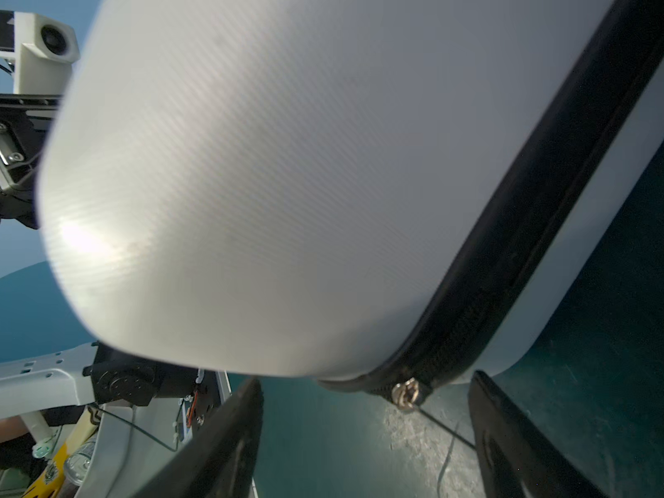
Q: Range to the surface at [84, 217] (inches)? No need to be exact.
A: 2 in
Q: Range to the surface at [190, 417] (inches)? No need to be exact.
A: 19 in
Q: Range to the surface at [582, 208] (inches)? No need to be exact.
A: 4 in
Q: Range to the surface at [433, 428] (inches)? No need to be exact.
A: 8 in
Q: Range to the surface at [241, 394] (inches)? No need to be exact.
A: 3 in
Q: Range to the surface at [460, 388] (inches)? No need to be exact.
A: 7 in
